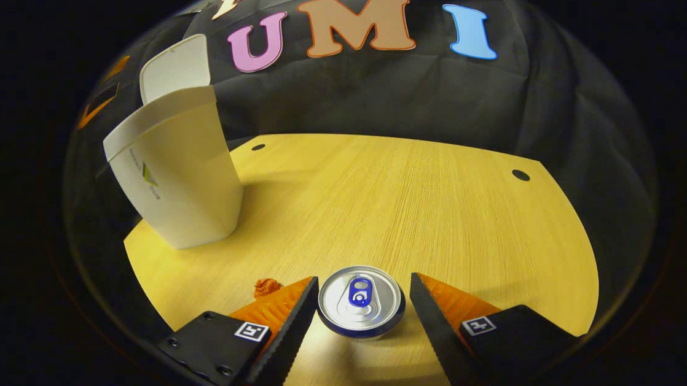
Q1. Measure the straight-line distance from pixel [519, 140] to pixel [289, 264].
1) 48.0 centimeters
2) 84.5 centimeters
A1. 2

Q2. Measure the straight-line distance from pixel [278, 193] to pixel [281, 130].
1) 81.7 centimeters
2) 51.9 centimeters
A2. 2

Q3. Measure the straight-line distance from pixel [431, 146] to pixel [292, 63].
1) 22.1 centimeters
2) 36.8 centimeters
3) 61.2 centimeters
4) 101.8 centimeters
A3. 3

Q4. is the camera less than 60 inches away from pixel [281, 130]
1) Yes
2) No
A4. 1

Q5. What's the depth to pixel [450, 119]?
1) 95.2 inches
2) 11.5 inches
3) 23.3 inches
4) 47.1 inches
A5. 3

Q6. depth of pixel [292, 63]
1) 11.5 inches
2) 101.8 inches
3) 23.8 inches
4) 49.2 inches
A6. 3

